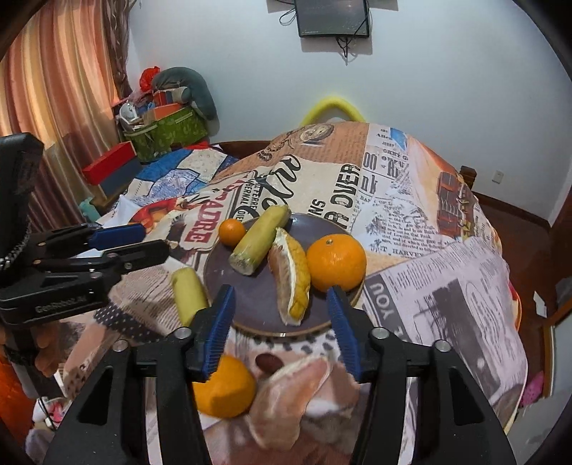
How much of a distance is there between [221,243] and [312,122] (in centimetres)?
126.9

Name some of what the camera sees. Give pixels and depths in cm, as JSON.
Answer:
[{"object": "small mandarin", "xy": [233, 231], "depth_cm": 28.4}, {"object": "large orange", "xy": [336, 263], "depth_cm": 21.1}, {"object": "pomelo segment", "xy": [291, 279], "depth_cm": 20.6}, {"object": "dark plate", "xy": [250, 297], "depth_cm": 24.8}]

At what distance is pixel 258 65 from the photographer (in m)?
1.123

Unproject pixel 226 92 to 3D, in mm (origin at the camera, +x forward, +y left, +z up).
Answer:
(1324, 382, 1049)

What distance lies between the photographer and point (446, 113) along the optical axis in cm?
89.3

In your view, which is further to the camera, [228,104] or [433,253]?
[228,104]

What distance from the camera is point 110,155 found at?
30.60 inches

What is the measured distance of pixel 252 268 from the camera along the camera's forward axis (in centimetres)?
25.9

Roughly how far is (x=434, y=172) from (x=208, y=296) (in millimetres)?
541

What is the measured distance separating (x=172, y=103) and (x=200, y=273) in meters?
1.532

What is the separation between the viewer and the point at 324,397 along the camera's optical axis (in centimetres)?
15.8

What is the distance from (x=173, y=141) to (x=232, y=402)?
157.9 cm

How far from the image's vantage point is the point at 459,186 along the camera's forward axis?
0.391 m

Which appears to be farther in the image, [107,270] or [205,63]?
[205,63]

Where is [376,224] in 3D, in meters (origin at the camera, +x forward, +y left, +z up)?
(0.323, -0.152, 0.020)

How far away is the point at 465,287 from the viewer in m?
0.215

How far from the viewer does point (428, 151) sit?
0.461m

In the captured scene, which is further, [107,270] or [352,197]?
[352,197]
